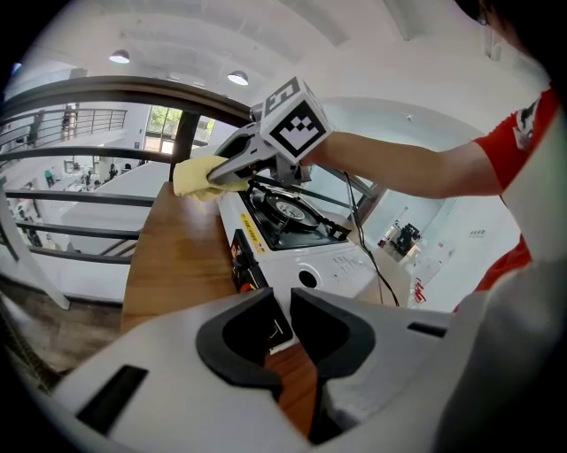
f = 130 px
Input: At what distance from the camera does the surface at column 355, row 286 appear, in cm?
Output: The estimated depth of the surface at column 355, row 286 from the camera is 16.8 cm.
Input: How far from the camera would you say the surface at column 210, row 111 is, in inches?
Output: The estimated depth of the surface at column 210, row 111 from the camera is 12.3 in.
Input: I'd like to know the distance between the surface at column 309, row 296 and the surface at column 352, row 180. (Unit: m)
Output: The vector from the surface at column 309, row 296 to the surface at column 352, row 180 has a length of 0.998 m.
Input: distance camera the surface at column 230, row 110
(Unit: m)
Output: Seen from the camera, the surface at column 230, row 110 lies at a depth of 0.331 m.
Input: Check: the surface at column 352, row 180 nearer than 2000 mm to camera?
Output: Yes.
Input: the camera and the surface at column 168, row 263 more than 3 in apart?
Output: Yes.
